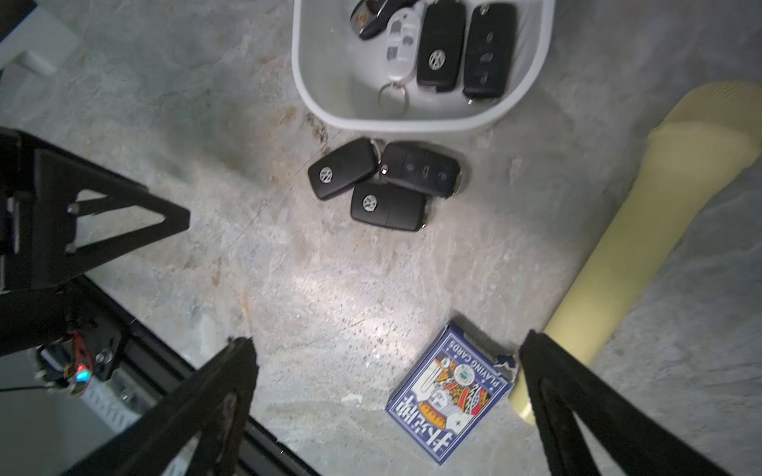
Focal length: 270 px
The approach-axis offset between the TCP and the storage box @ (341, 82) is 222 millimeters.
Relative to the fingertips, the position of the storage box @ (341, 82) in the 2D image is higher.
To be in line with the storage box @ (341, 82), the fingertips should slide 41 millimeters to the left.
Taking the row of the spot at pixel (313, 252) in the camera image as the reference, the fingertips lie below it.
